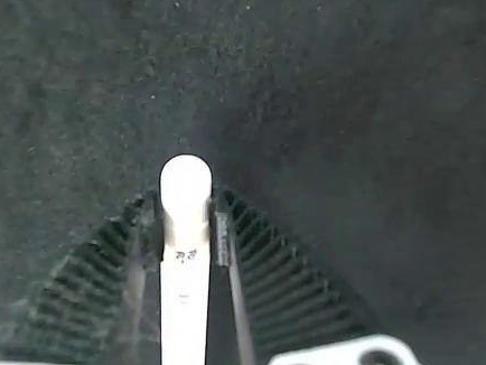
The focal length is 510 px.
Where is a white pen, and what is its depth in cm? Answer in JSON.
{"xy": [185, 246], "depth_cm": 13.0}
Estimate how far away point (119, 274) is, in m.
0.100
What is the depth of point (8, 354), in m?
0.081
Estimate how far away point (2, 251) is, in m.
0.147
